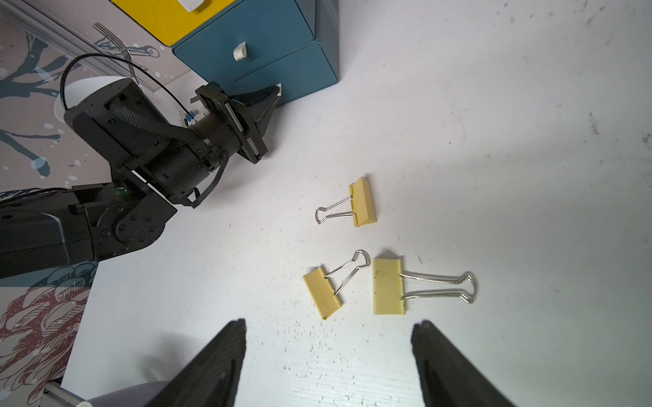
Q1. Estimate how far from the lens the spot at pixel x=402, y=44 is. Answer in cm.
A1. 33.0cm

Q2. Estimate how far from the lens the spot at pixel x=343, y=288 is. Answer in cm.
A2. 26.9cm

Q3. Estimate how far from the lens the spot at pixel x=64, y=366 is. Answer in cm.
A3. 51.7cm

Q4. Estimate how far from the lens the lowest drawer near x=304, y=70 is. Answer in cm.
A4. 33.7cm

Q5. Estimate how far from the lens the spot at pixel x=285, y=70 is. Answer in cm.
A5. 33.4cm

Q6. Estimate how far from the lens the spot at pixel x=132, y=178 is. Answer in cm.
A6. 23.6cm

